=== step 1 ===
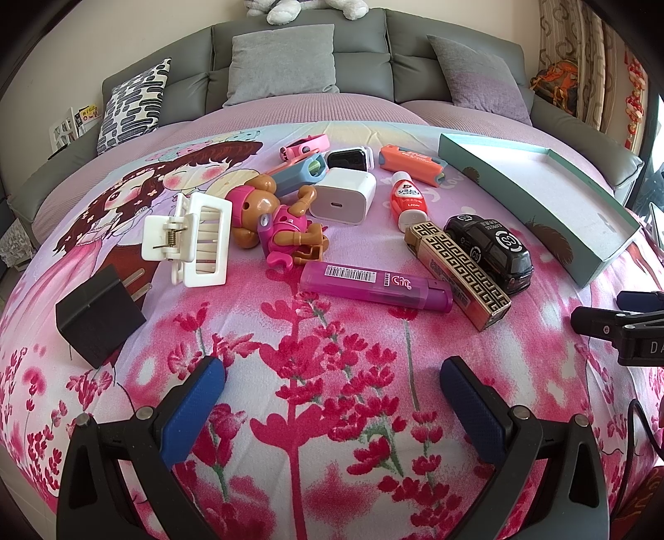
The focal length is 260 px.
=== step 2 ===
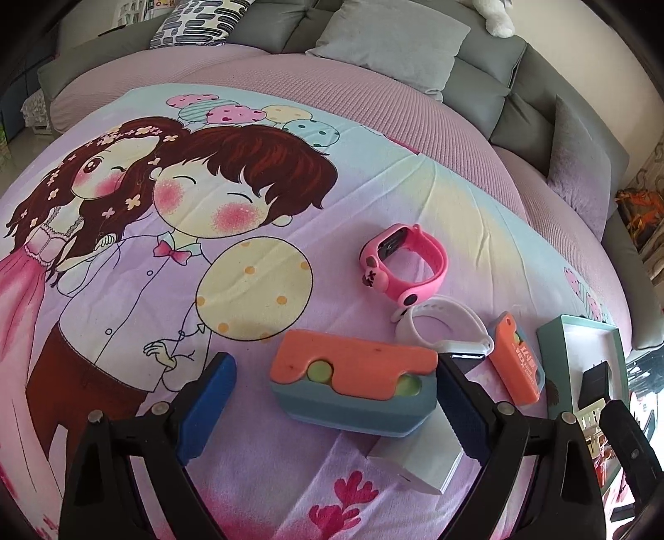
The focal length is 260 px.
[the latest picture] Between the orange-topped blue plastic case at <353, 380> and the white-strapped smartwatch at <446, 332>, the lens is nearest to the orange-topped blue plastic case.
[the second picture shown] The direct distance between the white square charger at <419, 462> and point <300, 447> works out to 2.1 inches.
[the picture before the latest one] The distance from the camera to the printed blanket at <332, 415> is 3.6 inches.
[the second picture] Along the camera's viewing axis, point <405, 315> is 5.4 inches out.
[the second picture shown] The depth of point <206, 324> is 4.6 inches.
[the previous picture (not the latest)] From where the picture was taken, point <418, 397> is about 3.7 inches away.
